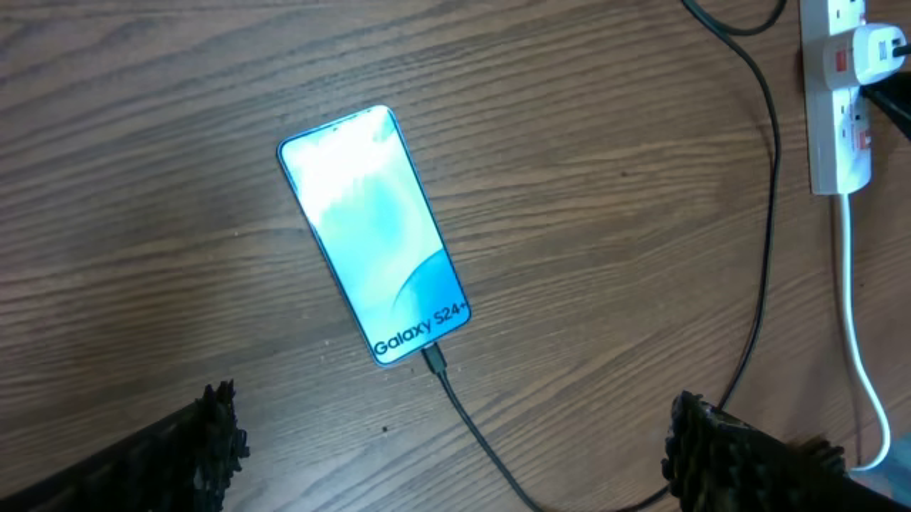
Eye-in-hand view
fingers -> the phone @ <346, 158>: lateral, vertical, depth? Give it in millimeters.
68 mm left, 1 mm up and 213 mm forward.
